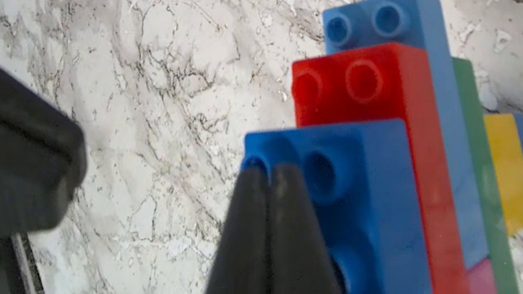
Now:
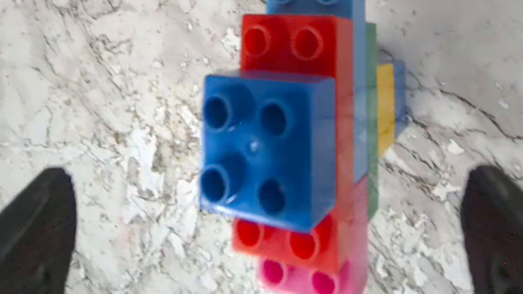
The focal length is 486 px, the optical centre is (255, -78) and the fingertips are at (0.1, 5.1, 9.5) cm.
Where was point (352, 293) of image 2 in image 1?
out of view
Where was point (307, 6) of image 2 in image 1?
[368, 42]
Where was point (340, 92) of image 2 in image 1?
[417, 139]
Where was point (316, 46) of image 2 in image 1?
[375, 83]
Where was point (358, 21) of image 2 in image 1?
[437, 54]
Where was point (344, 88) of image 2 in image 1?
[425, 135]
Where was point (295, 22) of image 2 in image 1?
[348, 58]
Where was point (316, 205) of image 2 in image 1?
[396, 291]
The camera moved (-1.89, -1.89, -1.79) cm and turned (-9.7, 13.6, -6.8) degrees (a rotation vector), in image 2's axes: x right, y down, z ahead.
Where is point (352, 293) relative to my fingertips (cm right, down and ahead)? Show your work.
Match in image 1: out of view, so can't triangulate
Depth by eye ~ 13.7 cm
Right of the camera ~ 2.7 cm
Down from the camera ~ 9.8 cm
From the fingertips = (right, down, depth) - fingertips = (2.7, 9.8, 13.7) - (0.1, 5.1, 9.5) = (2.6, 4.7, 4.2) cm
Is that point where the fingertips would close? no
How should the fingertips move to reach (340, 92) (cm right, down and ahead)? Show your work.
Match in image 1: (417, 139)
Lens distortion: small
With the camera's turn undone = (417, 139) rotated by (9.7, -13.6, 6.8) degrees = (271, 49)
Parallax in x = 271 - 340 = -69 px
Pixels from centre = 271 - 255 = 16 px
Depth = (focal length * move right - pixels from centre * move ahead) / parallax = (486 * (-1.89) - 16 * (-1.79)) / (-69) = (-918.54 - (-28.64)) / (-69) = -889.9 / (-69) = 12.9 cm
Right of the camera ~ 2.3 cm
Down from the camera ~ 4.2 cm
From the fingertips = (right, down, depth) - fingertips = (2.3, 4.2, 12.9) - (0.1, 5.1, 9.5) = (2.2, -0.9, 3.4) cm
Is that point where the fingertips would close? no
